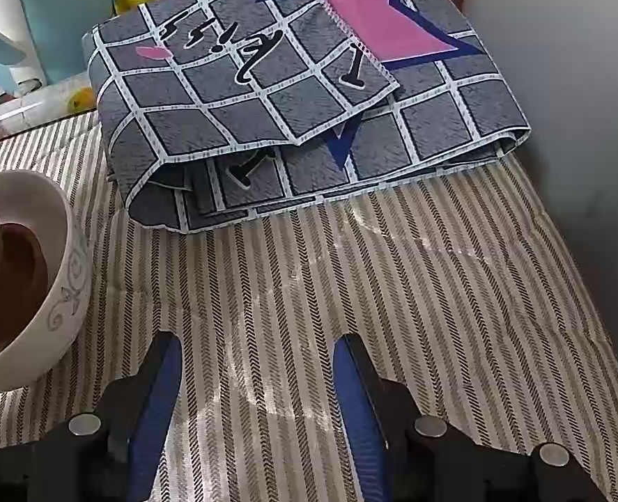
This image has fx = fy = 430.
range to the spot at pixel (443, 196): 0.247 meters
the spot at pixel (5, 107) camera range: 0.280 meters
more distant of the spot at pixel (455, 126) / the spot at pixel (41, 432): the spot at pixel (455, 126)
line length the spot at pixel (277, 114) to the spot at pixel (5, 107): 0.242 meters
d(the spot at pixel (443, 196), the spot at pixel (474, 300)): 0.069 meters
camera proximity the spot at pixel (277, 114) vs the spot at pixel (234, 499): the spot at pixel (234, 499)
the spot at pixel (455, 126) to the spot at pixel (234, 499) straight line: 0.228 meters
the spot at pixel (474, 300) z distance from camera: 0.209 meters
